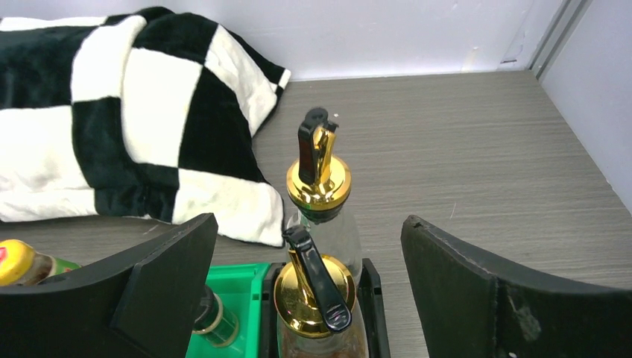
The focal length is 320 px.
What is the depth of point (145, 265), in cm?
8.8
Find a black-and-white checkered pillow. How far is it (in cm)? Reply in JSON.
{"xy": [141, 92], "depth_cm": 37.9}
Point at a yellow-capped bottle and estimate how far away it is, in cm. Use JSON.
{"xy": [27, 266], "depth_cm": 23.9}
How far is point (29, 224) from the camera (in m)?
0.478
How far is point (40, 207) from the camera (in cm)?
41.1
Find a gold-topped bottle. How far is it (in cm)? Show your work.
Position in the image: (319, 173)
Edge pixels: (293, 203), (349, 195)
Apparent size = √((349 - 293)² + (203 - 195)²) = 57 px
Real size ≈ 2.9 cm
Depth = focal length · real size / apparent size = 320 · 2.9 / 57 = 16.3 cm
